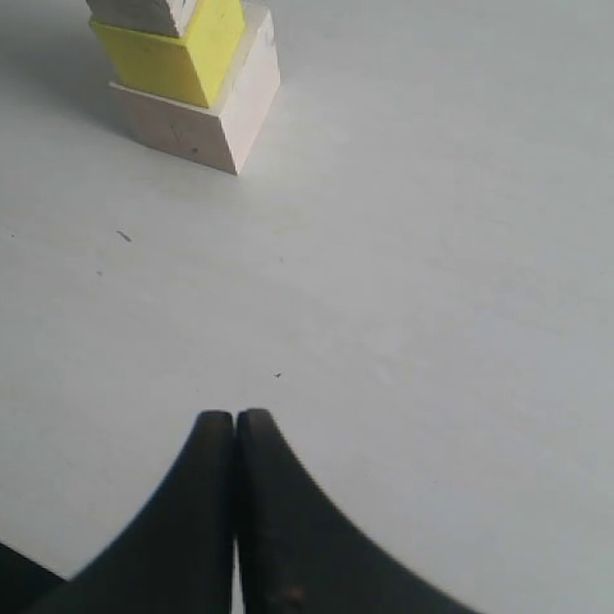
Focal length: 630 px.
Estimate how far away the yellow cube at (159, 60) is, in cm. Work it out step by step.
Physical size: about 7.2 cm
Endpoints: (115, 68), (235, 48)
Size in pixels = sqrt((235 - 115)^2 + (68 - 48)^2) = 122 px
Depth = focal length * physical size / size in pixels = 630 * 7.2 / 122 = 37.2 cm
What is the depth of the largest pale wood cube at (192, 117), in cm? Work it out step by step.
Physical size: about 10.9 cm
Endpoints: (146, 145), (278, 66)
Size in pixels = sqrt((278 - 146)^2 + (145 - 66)^2) = 154 px
Depth = focal length * physical size / size in pixels = 630 * 10.9 / 154 = 44.6 cm
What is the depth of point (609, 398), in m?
0.367
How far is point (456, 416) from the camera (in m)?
0.379
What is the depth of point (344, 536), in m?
0.076
